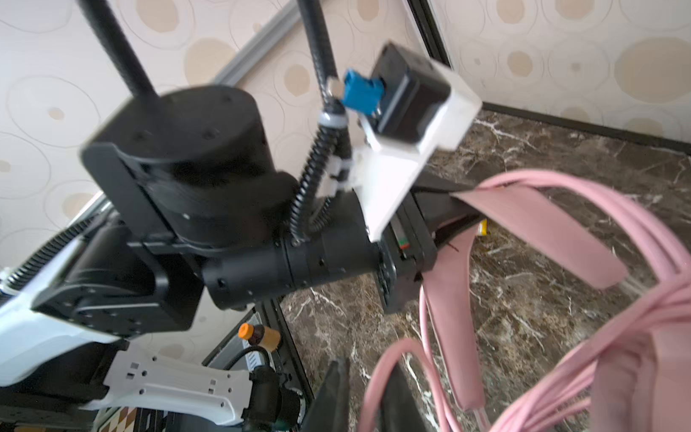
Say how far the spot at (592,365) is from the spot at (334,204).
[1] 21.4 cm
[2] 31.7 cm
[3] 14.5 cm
3
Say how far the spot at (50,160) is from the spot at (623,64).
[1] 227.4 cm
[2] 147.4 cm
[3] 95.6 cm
3
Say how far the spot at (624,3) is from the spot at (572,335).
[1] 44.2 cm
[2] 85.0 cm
1
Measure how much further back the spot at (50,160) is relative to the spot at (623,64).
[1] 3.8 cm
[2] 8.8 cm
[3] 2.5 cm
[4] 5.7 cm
2
